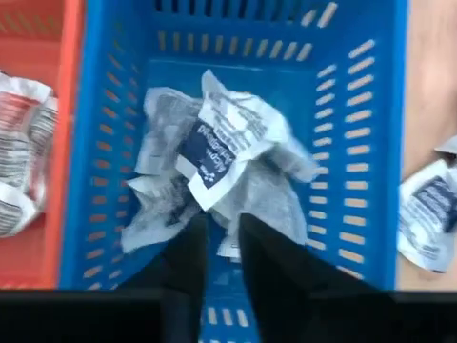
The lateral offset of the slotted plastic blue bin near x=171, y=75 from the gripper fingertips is 2 cm to the left.
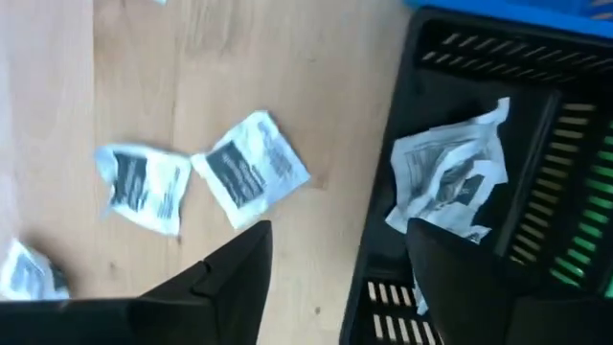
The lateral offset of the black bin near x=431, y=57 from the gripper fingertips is 5 cm to the right.
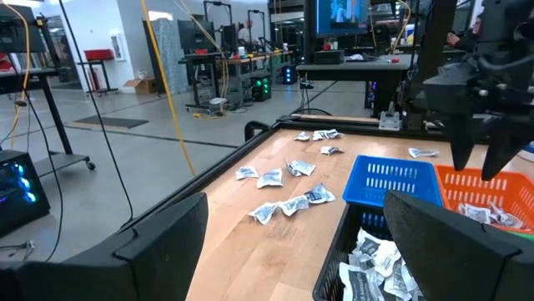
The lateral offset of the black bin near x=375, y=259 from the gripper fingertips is 10 cm to the right.
